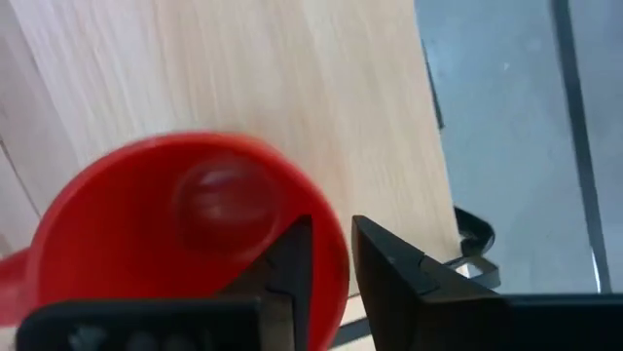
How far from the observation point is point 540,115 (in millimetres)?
1305

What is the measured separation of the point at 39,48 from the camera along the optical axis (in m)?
0.277

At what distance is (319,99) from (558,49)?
155.9 centimetres

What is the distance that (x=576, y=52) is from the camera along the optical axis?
128.9 cm

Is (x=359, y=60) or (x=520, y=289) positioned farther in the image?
(x=520, y=289)

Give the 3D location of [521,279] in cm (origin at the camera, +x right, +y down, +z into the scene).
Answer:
(95.3, 46.6, 141.7)

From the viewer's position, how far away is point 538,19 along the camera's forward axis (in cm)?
123.8

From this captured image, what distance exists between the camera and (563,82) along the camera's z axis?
130.1 cm

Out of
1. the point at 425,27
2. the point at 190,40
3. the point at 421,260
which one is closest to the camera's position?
the point at 421,260

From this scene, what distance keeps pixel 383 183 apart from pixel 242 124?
8.9 cm

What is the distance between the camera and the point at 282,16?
16.8 centimetres

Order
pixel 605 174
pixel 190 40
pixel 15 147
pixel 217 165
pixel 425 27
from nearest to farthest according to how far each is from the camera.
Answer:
pixel 217 165, pixel 190 40, pixel 15 147, pixel 425 27, pixel 605 174

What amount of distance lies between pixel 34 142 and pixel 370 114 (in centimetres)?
30.6

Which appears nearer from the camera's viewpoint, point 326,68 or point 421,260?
point 421,260

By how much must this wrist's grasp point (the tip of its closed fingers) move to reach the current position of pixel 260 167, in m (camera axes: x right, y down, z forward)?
(-0.033, -0.022, 0.031)

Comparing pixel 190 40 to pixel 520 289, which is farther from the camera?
pixel 520 289

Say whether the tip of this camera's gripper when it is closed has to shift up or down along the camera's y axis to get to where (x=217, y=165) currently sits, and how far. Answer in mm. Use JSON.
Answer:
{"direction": "up", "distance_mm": 23}

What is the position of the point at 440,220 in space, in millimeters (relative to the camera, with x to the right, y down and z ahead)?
(83, 29, 202)

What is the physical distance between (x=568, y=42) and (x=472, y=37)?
43.9cm

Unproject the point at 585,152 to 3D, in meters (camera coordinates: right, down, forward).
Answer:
(1.201, -0.102, 1.368)

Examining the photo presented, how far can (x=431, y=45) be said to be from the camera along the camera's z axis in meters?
1.181

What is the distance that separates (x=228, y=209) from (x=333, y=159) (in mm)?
70

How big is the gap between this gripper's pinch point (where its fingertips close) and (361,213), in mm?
85

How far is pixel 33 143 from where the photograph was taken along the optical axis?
0.287 meters

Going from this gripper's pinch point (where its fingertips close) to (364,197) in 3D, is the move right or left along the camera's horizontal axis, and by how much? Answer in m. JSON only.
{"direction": "right", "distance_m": 0.022}

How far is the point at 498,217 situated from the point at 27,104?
151.8 centimetres

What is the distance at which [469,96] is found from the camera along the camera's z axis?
123.5cm
